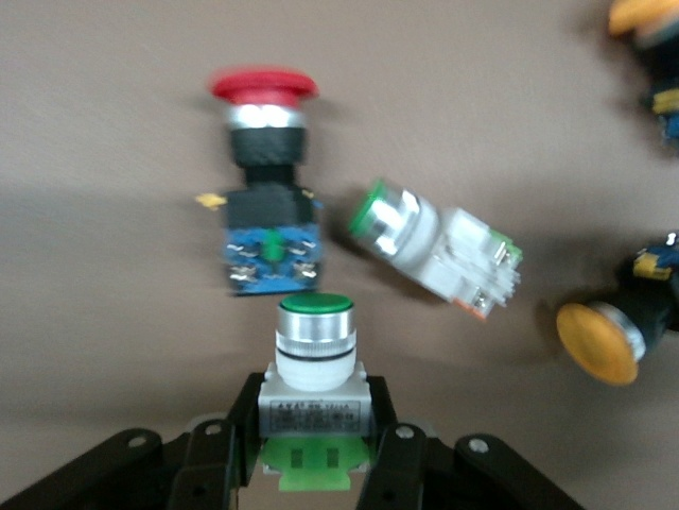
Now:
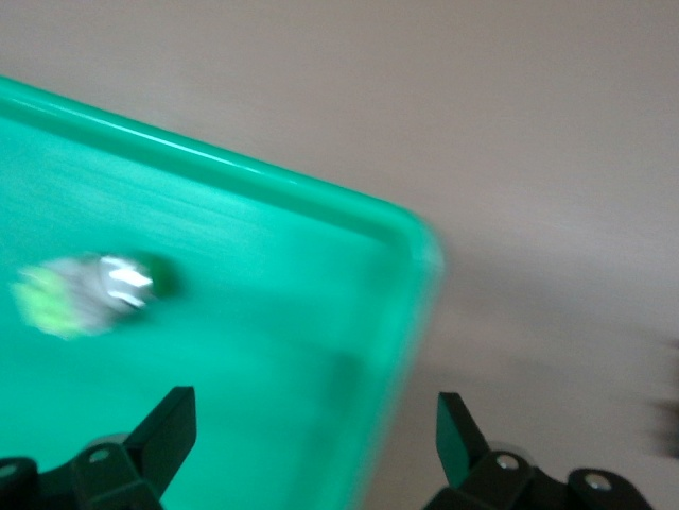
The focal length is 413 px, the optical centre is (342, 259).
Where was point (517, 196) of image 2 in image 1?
out of view
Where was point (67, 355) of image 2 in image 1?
out of view
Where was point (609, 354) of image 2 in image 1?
[91, 127]
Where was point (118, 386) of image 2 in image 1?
out of view
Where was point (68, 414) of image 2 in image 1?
out of view
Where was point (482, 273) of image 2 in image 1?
out of view
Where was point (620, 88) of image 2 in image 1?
out of view
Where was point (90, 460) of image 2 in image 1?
on the gripper
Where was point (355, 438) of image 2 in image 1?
out of view
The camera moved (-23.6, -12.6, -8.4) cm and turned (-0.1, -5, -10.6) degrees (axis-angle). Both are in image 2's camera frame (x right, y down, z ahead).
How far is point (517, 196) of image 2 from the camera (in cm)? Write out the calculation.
Same point in image 1: out of view, so can't triangulate
Estimated depth ≈ 23.7 cm
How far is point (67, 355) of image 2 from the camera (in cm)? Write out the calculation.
Same point in image 1: out of view, so can't triangulate
Estimated depth ≈ 24.4 cm
